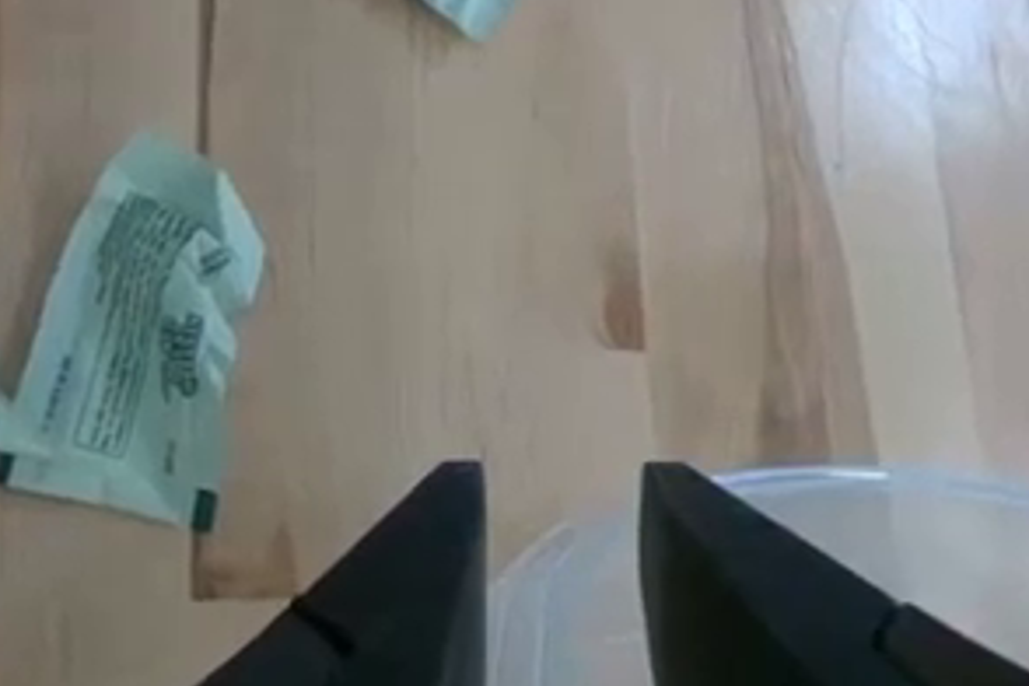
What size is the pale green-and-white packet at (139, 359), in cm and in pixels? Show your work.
Physical size ≈ 5.7 cm
Edge pixels: (106, 502), (188, 151)
Apparent size = sqrt((188 - 106)^2 + (502 - 151)^2) = 360 px
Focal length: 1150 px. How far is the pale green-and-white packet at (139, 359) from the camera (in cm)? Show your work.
Distance from the camera = focal length * physical size / apparent size = 1150 * 5.7 / 360 = 18.2 cm
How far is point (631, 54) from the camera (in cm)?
23.8
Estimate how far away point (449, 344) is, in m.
0.204
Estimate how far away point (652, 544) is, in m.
0.099
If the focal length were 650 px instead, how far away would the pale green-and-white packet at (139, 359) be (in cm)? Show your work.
Distance from the camera = focal length * physical size / apparent size = 650 * 5.7 / 360 = 10.3 cm
